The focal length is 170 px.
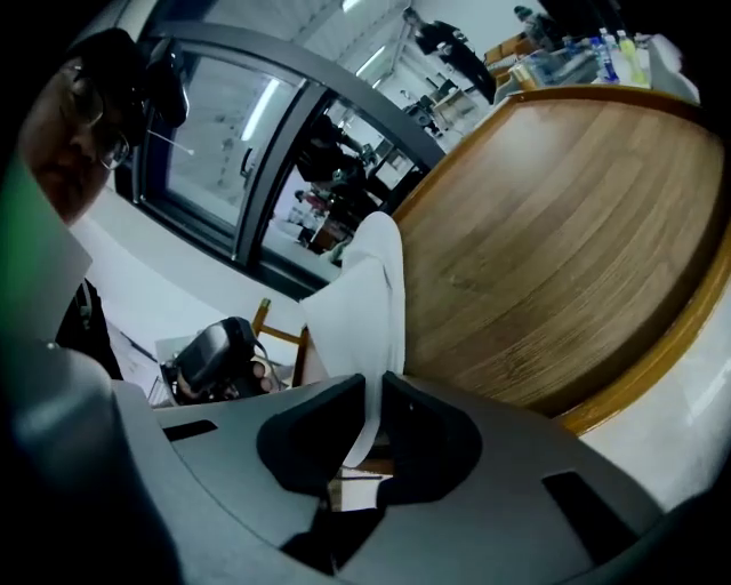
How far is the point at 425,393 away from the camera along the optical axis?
0.256 ft

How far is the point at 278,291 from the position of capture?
86.3 cm

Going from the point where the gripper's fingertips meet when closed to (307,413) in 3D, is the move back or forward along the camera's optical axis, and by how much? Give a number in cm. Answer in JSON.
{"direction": "back", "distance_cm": 4.8}

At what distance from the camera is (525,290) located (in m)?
0.08

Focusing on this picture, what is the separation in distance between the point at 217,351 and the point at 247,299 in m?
0.79

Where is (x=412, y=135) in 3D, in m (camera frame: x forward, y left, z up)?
(0.425, -0.127, 0.480)

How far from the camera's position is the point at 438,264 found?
0.15 m

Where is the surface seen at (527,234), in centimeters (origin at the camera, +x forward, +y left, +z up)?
(9.1, -10.5, 3.7)

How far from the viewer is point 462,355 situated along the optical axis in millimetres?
99

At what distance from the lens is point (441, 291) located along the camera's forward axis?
13.6cm

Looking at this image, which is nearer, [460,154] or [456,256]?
[456,256]

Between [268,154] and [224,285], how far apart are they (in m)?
0.61

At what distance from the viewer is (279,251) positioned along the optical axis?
39.41 inches

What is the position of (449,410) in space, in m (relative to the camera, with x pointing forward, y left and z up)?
(0.061, -0.033, -0.051)

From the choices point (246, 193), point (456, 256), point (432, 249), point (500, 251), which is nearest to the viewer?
point (500, 251)

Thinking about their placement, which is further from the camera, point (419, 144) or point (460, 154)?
point (419, 144)

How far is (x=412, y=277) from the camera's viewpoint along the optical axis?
0.561 feet

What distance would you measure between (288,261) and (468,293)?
3.597 feet

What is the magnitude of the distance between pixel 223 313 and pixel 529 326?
3.031ft

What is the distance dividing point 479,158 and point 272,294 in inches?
37.87

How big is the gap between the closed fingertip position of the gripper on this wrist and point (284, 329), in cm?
80.9

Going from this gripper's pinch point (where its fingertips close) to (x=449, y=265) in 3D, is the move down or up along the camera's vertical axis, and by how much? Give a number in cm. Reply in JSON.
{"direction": "up", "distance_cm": 7.3}

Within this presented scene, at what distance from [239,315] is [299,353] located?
1.696 ft

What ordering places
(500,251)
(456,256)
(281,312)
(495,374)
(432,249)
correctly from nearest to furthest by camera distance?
1. (495,374)
2. (500,251)
3. (456,256)
4. (432,249)
5. (281,312)

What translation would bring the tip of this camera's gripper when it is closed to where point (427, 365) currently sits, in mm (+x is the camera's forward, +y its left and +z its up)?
(13, -48, -4)

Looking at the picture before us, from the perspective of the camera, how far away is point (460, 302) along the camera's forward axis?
4.61 inches

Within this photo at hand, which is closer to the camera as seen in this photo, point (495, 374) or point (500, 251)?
point (495, 374)
